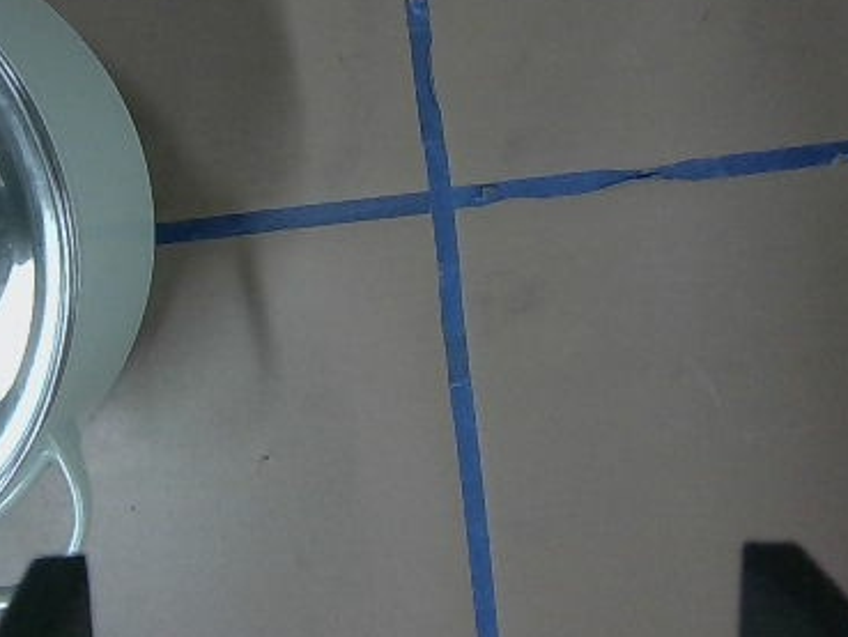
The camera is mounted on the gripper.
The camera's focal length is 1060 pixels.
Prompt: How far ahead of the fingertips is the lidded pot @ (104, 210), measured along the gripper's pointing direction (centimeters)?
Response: The forward distance from the fingertips along the gripper's axis to the lidded pot @ (104, 210) is 24.1 cm.

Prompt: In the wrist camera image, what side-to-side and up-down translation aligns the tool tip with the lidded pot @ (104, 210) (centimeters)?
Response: The alignment correction needed for the lidded pot @ (104, 210) in the gripper frame is 9.7 cm to the left and 2.7 cm up.

